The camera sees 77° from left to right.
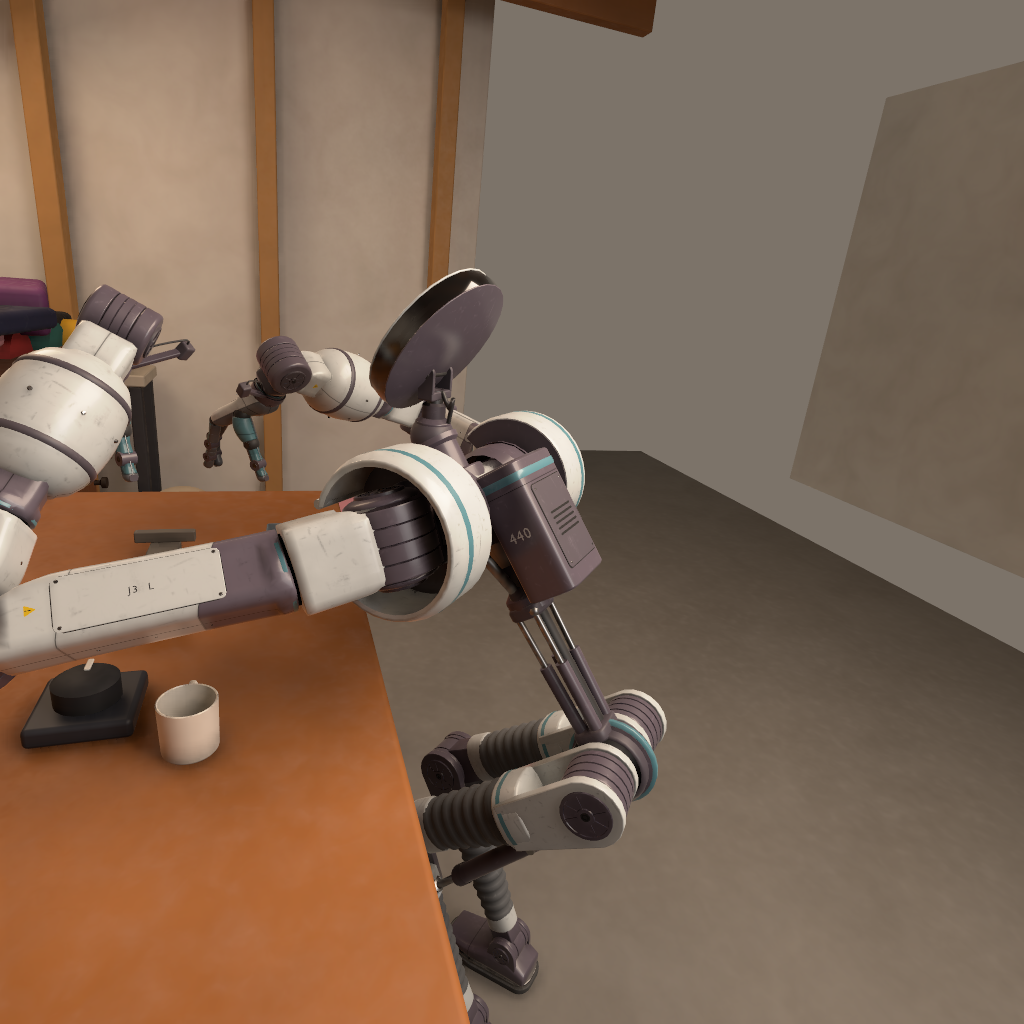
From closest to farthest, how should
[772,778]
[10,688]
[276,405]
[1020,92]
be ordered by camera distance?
[10,688]
[276,405]
[772,778]
[1020,92]

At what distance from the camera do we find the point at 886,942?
1.578m

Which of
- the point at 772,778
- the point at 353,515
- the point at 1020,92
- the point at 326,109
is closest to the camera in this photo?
the point at 353,515

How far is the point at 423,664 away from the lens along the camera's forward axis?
2504 mm

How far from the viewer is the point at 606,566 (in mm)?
3587

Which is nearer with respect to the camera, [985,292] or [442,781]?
[442,781]

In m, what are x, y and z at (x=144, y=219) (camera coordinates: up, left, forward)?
(1.533, 1.926, 3.378)

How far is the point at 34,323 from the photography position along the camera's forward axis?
234.6cm

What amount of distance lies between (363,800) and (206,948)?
0.231m

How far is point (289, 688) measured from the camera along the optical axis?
102.7cm

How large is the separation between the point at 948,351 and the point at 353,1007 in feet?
17.365

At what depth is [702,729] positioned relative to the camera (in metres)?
2.297

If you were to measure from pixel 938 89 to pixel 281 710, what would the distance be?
5.889m

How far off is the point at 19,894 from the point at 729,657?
2.582 m

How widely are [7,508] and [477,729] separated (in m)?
1.690

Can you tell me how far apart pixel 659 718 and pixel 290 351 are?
94.3 cm

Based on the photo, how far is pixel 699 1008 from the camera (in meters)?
1.385

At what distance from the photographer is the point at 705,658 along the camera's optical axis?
276.0 centimetres

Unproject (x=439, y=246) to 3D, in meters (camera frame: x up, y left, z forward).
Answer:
(1.549, 0.423, 3.761)

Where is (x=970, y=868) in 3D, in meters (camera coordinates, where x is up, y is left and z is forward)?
(-1.008, -1.296, 1.823)

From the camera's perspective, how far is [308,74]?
11.120 ft

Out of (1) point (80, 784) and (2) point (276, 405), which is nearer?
(1) point (80, 784)
